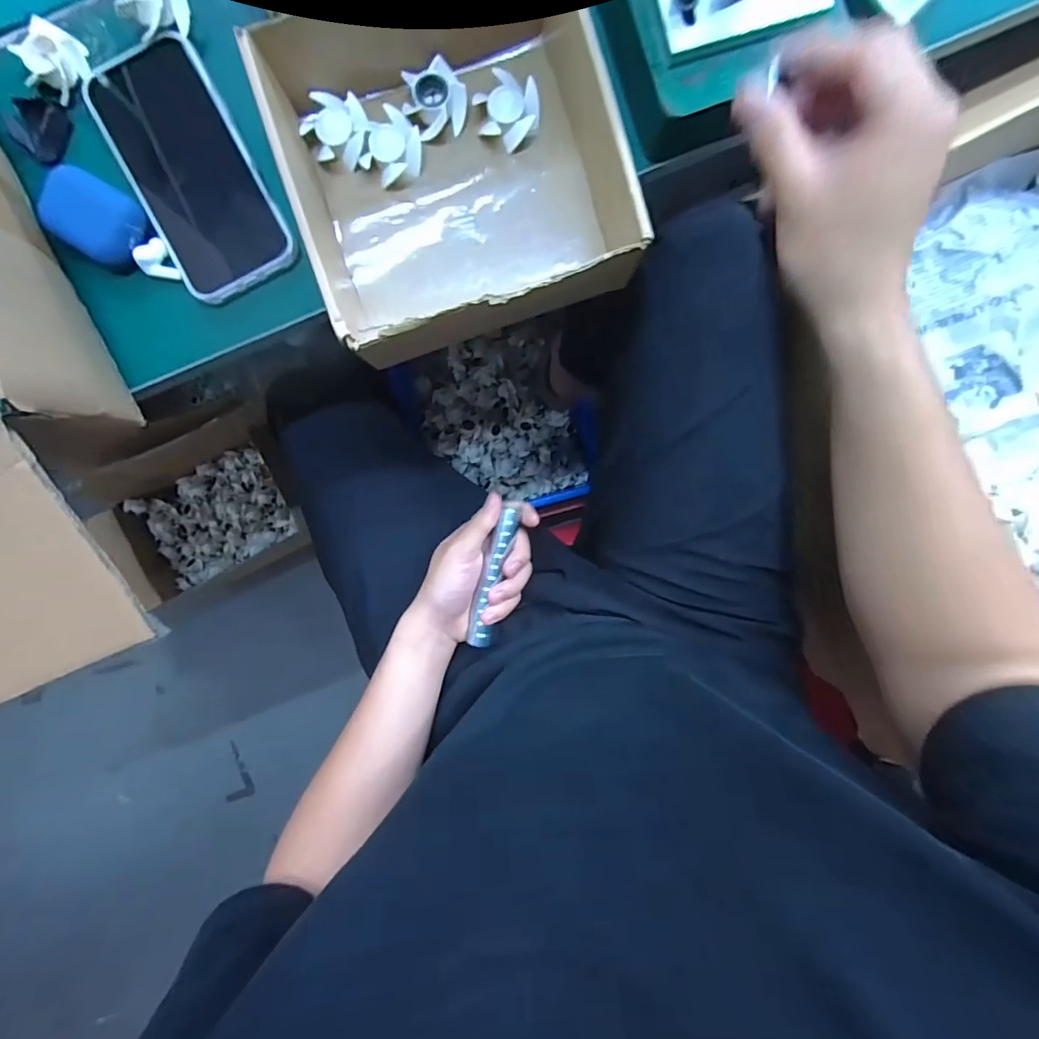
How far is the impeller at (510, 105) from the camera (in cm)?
34.4
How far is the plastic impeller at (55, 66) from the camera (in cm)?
34.1
